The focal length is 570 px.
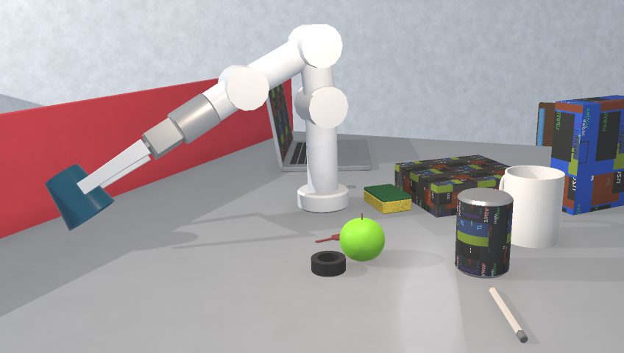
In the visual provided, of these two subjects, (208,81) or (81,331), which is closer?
(81,331)

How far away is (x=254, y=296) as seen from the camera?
2.447 feet

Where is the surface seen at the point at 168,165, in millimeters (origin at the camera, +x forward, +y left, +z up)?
(1364, 345, 26)

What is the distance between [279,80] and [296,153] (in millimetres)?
508

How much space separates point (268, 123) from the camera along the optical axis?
1765mm

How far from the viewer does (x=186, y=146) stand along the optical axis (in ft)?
4.648

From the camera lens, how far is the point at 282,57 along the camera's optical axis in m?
0.997

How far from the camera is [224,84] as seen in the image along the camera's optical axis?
39.31 inches

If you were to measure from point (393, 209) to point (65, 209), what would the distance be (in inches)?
22.20

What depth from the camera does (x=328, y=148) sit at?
1.051m

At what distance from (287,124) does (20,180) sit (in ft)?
2.453

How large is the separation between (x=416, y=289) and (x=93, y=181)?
53.0 centimetres

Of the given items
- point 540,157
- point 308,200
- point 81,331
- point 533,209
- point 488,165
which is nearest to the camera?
point 81,331

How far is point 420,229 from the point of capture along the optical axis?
3.158 ft

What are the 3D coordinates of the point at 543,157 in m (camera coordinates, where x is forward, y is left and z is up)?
(1.427, -0.585, 0.047)

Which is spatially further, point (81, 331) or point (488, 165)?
point (488, 165)

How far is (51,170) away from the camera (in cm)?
106.8
